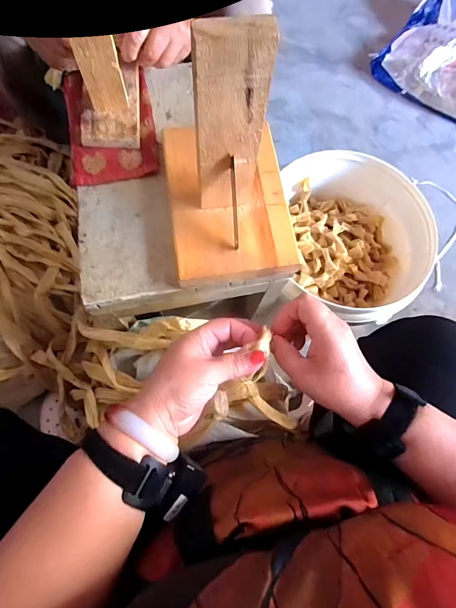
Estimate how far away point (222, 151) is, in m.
0.261
